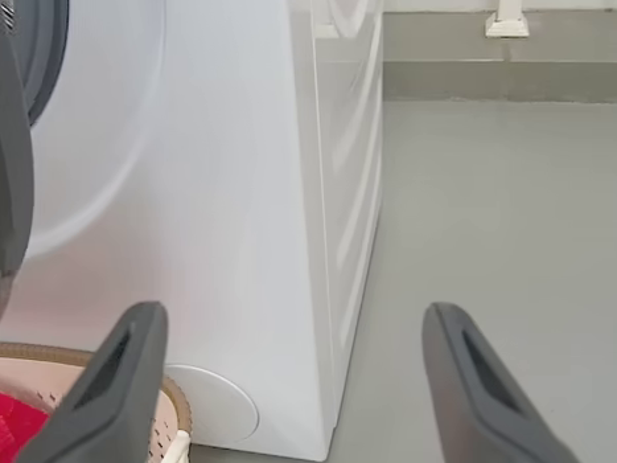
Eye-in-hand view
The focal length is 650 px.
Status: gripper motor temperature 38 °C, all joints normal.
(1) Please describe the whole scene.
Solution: A white front-loading laundry machine stands on a plain grey floor, with a pale pink, brown-rimmed basket holding something red at the lower left. Two grey gripper fingers reach in from the bottom of the view. A low grey ledge runs along the wall at the back, with the base of a white post or pipe on it.
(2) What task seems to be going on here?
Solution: The gripper seems to be moving laundry between a basket and a front-loading machine.
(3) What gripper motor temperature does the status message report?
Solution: The gripper motor temperature is reported as 38 °C.
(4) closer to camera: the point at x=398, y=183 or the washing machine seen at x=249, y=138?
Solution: The washing machine seen at x=249, y=138.
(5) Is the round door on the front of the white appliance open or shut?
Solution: Open
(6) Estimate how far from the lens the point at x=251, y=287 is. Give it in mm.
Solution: ~455 mm.
